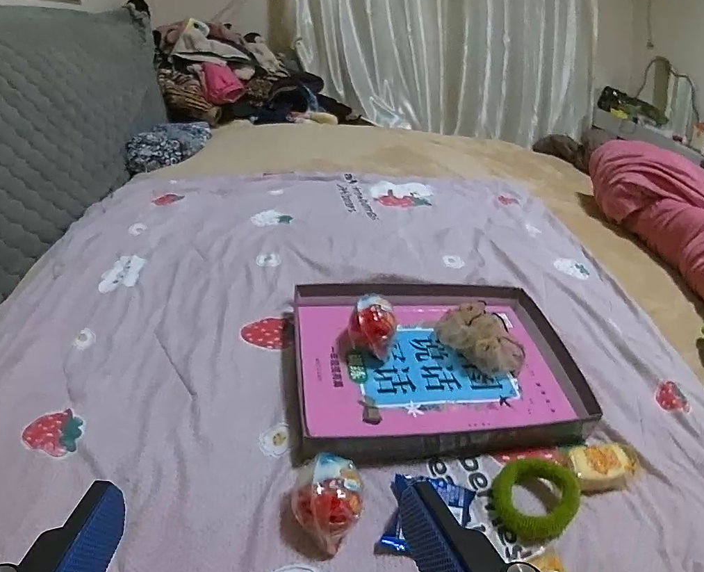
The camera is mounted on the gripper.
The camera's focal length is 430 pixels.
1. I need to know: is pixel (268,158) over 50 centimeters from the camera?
Yes
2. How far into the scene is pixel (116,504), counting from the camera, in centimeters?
Approximately 9.3 centimeters
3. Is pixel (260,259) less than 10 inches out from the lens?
No
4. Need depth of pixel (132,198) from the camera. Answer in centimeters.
Approximately 79.9 centimeters
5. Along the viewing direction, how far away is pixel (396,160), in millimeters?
Approximately 1176 millimeters
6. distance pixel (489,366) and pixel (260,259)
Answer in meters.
Approximately 0.341 meters
